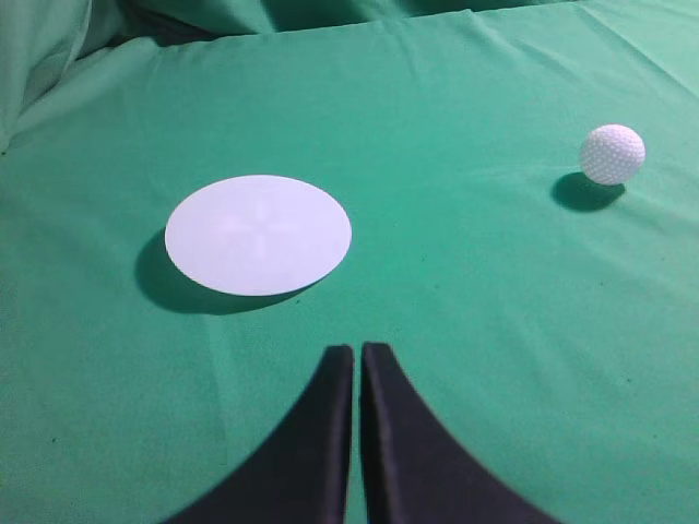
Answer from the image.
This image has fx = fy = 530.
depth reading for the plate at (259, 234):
32.2 cm
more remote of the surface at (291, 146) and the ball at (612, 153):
the surface at (291, 146)
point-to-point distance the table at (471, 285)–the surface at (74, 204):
26.2 cm
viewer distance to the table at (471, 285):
28.8 cm
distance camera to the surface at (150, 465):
21.9 cm
